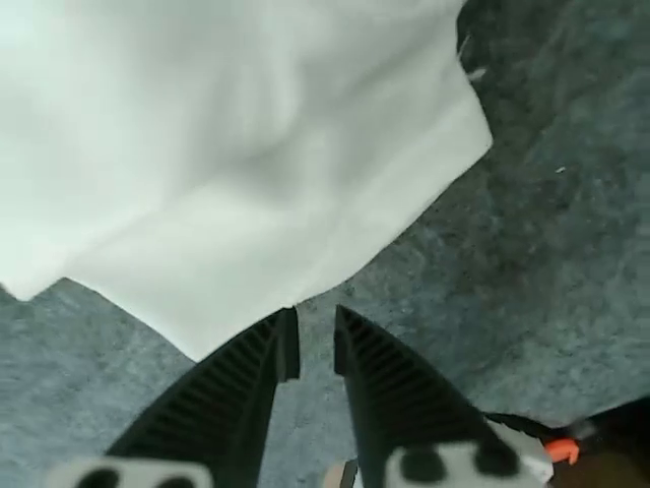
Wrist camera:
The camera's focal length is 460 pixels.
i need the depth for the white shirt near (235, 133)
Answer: About 127 millimetres.
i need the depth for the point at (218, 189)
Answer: About 135 millimetres.
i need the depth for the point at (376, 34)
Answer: About 116 millimetres.
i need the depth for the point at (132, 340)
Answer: About 168 millimetres.
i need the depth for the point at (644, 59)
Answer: About 131 millimetres.
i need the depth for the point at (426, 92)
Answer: About 125 millimetres.
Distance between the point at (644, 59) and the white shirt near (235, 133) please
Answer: About 119 millimetres.
